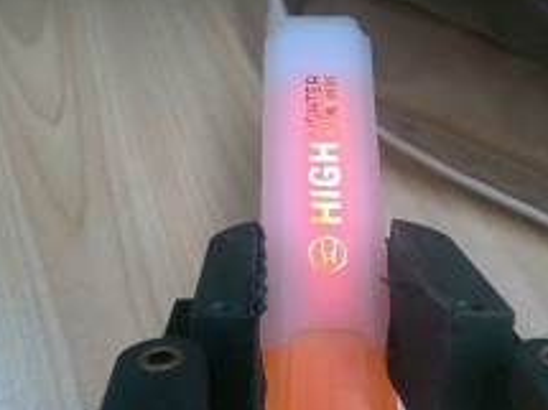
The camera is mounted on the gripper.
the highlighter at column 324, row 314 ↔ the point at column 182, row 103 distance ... 117 millimeters
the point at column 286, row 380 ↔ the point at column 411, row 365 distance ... 18 millimeters
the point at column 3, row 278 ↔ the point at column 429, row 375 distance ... 124 millimeters
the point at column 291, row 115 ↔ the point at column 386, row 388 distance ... 49 millimeters
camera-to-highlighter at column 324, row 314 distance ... 82 millimeters
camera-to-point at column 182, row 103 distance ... 182 millimeters
